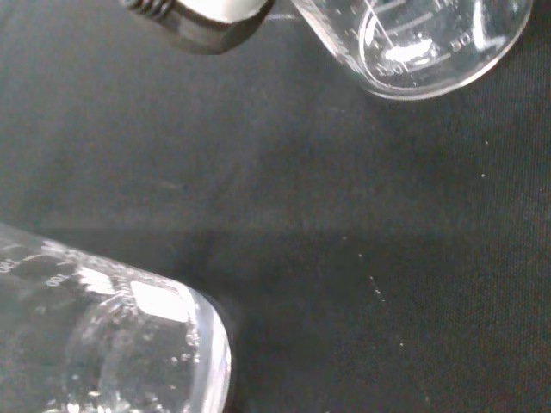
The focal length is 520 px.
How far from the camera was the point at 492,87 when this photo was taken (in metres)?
0.161

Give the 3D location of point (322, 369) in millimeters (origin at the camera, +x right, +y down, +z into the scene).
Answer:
(13, 49, 159)

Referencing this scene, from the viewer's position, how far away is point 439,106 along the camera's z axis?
168 mm

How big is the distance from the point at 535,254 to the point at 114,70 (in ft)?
0.750

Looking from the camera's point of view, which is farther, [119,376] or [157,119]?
[157,119]

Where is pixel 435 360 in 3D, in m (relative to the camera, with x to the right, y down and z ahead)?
(0.042, 0.041, 0.142)

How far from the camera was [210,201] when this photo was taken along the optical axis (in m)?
0.209

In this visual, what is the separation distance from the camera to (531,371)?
0.129 meters

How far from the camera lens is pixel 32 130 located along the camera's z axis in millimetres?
308

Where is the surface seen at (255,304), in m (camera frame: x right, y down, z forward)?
(-0.008, 0.033, 0.180)

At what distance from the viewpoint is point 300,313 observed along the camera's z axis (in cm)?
16.9

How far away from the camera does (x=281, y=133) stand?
0.201 meters

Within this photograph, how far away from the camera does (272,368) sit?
0.168 meters

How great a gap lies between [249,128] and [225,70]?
3.7cm

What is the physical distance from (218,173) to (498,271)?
0.114 m

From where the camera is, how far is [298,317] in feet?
0.555

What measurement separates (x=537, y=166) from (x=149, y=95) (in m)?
0.180

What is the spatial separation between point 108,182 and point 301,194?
10.9cm

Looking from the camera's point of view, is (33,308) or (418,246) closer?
(33,308)

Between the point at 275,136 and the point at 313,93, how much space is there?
0.022 meters

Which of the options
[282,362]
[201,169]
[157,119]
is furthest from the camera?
[157,119]

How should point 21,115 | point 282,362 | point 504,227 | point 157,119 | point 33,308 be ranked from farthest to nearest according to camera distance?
point 21,115 > point 157,119 > point 282,362 > point 504,227 > point 33,308
